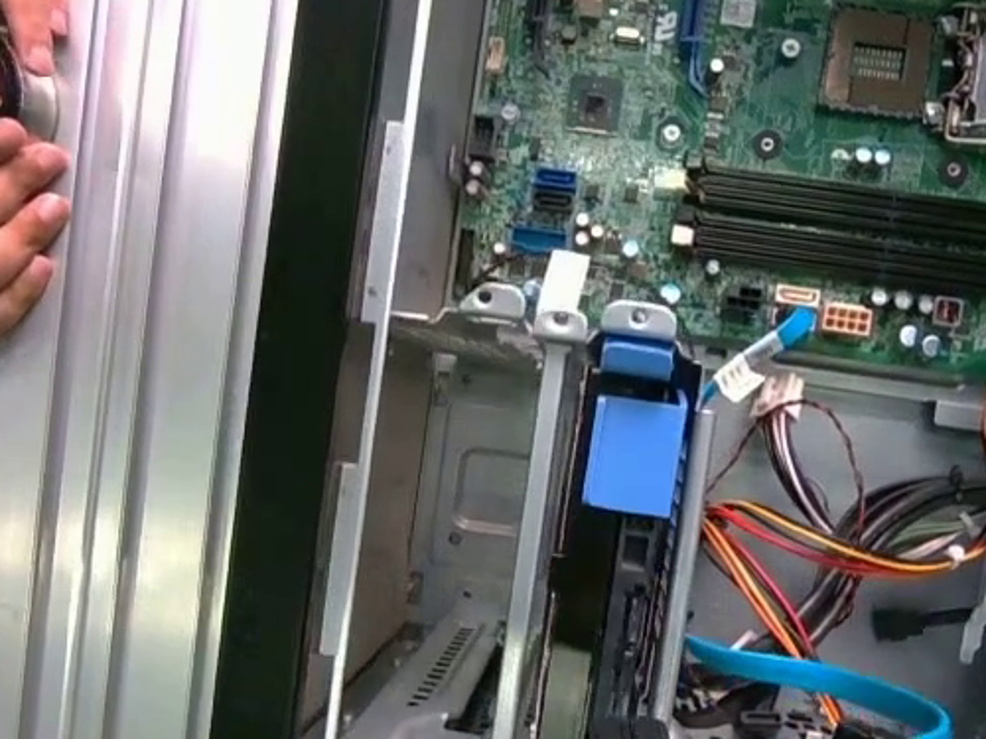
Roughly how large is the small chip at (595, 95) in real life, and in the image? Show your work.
Physical size ≈ 2.2 cm
Edge pixels: (591, 130), (598, 75)
Size in the image = √((598 - 591)² + (130 - 75)²) = 55 px
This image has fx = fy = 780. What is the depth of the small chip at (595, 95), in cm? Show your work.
Depth = focal length · physical size / size in the image = 780 · 2.2 / 55 = 31.2 cm
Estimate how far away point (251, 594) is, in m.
0.170
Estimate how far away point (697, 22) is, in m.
0.307
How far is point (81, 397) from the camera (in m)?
0.353
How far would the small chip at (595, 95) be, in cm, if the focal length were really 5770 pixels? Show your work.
Depth = focal length · physical size / size in the image = 5770 · 2.2 / 55 = 230.8 cm
